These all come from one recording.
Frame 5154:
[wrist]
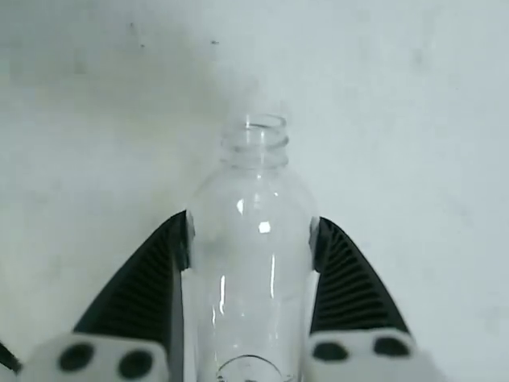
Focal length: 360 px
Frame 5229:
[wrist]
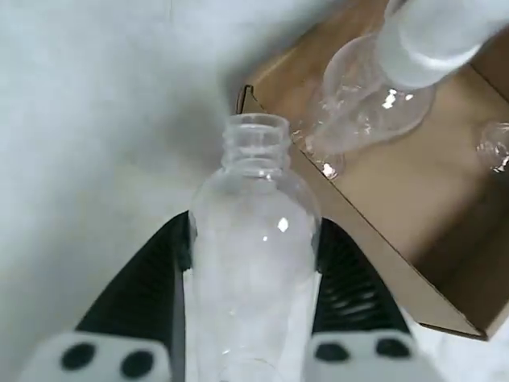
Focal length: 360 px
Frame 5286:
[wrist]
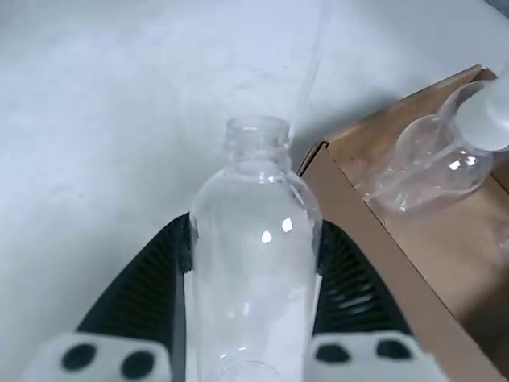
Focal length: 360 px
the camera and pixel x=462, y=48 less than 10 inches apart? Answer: no
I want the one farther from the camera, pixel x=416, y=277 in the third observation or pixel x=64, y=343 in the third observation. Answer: Pixel x=416, y=277 in the third observation, I'd say.
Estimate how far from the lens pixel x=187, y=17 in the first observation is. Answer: I'd estimate 6.1 inches.
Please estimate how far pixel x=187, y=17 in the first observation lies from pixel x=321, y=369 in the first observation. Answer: Around 5.6 inches, point to point.
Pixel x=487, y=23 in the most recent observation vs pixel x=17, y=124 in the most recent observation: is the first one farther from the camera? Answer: yes
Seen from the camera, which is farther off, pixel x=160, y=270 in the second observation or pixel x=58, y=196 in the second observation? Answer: pixel x=58, y=196 in the second observation
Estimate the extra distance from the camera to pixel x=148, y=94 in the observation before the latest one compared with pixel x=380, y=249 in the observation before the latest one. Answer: Looks like 2.4 inches.
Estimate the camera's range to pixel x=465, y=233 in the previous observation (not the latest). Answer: It's 8.7 inches away.
